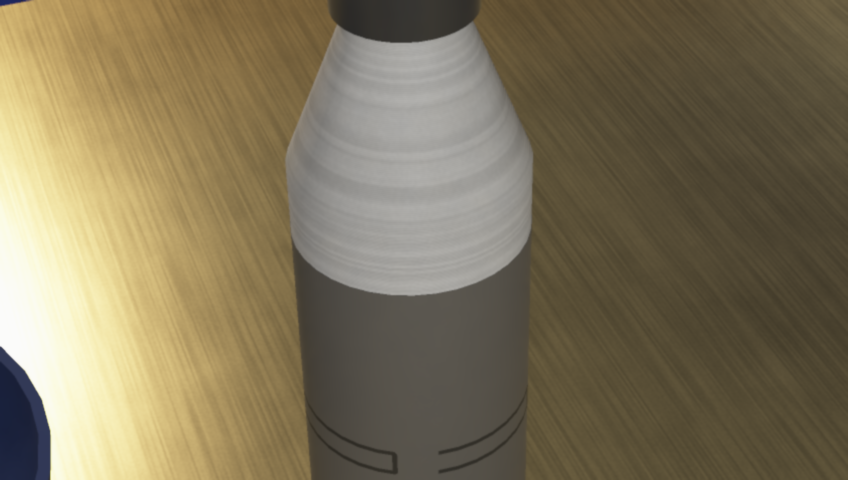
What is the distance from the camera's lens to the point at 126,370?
47.5 centimetres

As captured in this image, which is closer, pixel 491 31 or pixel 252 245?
pixel 252 245

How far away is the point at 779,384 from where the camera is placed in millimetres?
466

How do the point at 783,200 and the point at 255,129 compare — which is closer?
the point at 783,200

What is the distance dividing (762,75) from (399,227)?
28.4cm

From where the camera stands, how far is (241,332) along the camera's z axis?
0.487 metres

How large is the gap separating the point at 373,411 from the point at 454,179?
0.061m

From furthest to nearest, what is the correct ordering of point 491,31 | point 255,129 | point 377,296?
point 491,31, point 255,129, point 377,296

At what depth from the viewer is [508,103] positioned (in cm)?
34.8

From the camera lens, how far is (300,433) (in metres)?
0.454

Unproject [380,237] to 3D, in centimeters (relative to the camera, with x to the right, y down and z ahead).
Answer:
(-0.9, 0.0, 33.9)

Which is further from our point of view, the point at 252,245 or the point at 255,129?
the point at 255,129

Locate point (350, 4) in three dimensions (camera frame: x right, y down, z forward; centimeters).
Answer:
(-1.4, -4.4, 32.2)

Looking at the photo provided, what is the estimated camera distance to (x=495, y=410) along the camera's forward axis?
37.6 centimetres

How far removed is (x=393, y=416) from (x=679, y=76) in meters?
0.258

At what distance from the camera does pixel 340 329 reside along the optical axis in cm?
35.8

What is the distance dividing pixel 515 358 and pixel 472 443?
2.1 cm

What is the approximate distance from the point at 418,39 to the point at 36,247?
23.2 cm

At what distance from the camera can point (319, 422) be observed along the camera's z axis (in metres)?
0.384

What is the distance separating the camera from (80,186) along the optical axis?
54.5 centimetres

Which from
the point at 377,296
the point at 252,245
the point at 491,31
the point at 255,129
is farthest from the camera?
the point at 491,31

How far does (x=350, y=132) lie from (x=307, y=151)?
1.4 centimetres

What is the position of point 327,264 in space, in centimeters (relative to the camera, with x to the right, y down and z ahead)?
(-2.0, 0.5, 35.0)
